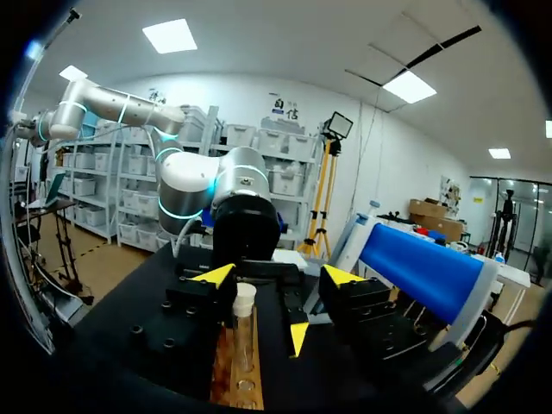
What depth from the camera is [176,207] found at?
0.945 ft

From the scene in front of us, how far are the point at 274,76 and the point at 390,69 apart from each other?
63.03 inches

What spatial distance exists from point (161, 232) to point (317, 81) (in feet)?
9.368

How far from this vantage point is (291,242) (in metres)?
2.382

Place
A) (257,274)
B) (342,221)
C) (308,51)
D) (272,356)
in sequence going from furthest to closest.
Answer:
1. (342,221)
2. (308,51)
3. (272,356)
4. (257,274)

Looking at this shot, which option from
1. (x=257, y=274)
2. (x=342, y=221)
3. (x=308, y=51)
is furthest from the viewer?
(x=342, y=221)

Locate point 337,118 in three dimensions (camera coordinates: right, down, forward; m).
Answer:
(0.546, -0.783, 1.528)

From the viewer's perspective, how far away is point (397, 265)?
7.63 inches

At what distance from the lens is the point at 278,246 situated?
2.356 metres

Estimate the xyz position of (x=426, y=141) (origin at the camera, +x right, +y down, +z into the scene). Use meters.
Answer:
(3.024, -1.233, 2.688)

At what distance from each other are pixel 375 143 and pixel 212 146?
2.387 meters

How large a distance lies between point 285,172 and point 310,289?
1.349 meters

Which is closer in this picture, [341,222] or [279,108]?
[279,108]

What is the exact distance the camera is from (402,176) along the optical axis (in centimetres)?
265.0

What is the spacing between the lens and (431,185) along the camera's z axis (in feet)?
9.176

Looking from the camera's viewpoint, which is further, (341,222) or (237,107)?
(341,222)

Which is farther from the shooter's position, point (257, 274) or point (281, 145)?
point (281, 145)

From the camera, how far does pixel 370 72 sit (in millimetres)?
1637

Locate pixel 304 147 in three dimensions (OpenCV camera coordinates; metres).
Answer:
(0.254, -0.571, 1.831)

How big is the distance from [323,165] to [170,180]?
1.628 meters

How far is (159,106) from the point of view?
0.448m

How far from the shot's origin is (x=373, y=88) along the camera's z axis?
1960 mm

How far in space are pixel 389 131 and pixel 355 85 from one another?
1037mm
